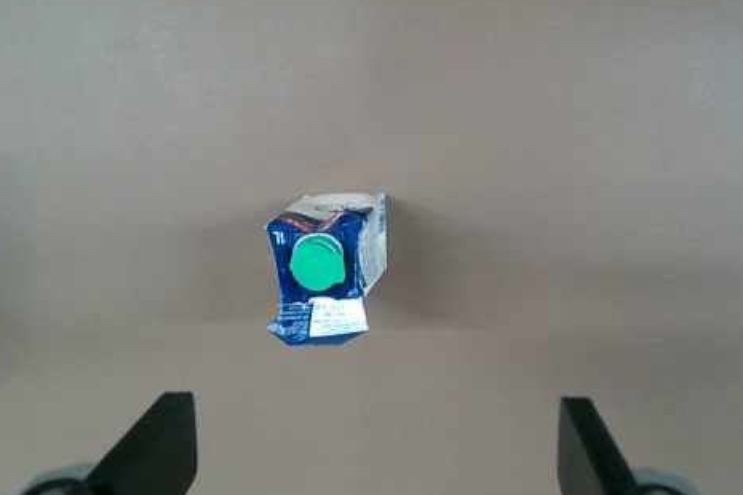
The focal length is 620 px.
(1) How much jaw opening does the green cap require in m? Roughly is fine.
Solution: 0.03 meters
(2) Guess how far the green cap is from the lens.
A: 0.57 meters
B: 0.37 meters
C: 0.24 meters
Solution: B
